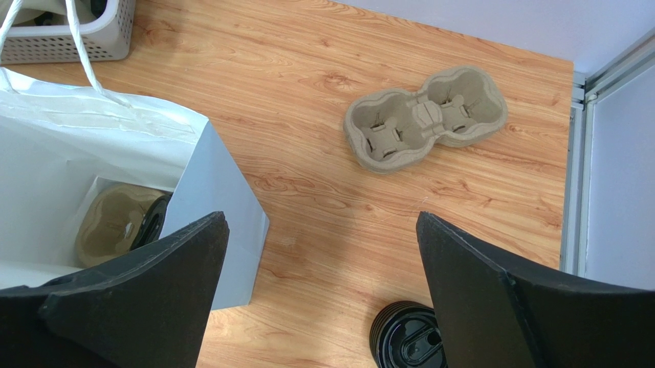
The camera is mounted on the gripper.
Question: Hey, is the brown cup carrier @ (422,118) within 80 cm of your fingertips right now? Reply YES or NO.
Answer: YES.

